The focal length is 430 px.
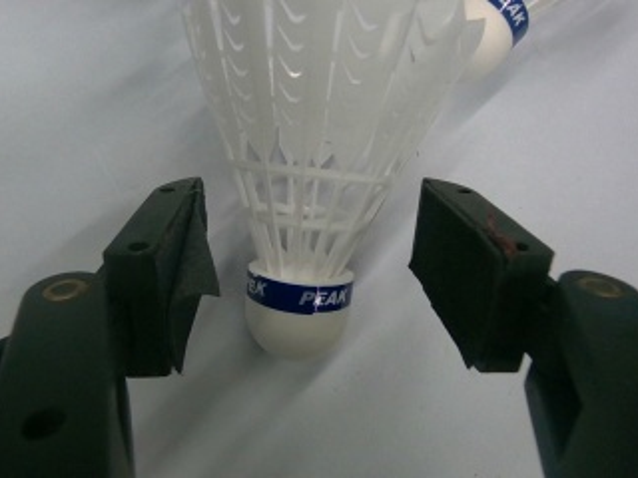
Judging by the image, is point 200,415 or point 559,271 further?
point 559,271

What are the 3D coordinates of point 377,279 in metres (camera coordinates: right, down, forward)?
(0.017, 0.012, 0.125)

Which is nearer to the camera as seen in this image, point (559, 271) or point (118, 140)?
point (118, 140)

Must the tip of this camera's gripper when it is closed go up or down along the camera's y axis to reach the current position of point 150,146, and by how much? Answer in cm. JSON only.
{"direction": "up", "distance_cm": 2.1}

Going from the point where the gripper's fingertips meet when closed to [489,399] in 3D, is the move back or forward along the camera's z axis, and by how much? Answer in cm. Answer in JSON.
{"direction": "forward", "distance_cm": 2.2}

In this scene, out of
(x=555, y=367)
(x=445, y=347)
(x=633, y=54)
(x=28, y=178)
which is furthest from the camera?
(x=633, y=54)

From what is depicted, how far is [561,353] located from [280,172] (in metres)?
0.06

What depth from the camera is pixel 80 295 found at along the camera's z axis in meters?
0.07

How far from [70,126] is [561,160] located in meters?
0.15

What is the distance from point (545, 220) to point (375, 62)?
9.7 cm

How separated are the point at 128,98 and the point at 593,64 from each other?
5.89 inches

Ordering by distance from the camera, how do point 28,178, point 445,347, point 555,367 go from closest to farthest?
point 555,367 → point 28,178 → point 445,347

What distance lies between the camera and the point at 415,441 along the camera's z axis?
0.12 metres

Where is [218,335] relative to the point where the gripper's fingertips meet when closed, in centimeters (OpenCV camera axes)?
(-2.5, 3.0, 0.5)

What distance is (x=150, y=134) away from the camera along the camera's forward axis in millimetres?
114

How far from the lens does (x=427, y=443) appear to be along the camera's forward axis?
0.406 ft

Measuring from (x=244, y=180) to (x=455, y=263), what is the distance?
1.79 inches

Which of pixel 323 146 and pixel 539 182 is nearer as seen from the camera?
pixel 323 146

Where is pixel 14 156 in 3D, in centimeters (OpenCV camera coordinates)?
(-7.8, -2.1, 10.6)

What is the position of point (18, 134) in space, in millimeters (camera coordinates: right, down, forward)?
(-77, -27, 106)

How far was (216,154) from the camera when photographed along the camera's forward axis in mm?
118

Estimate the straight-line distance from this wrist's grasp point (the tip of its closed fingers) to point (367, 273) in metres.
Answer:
0.03

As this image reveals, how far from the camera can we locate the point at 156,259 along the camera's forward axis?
0.07 metres

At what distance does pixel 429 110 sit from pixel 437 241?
0.03m

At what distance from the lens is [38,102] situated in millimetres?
108

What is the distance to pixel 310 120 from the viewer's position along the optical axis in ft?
0.25

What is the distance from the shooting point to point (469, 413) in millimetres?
128
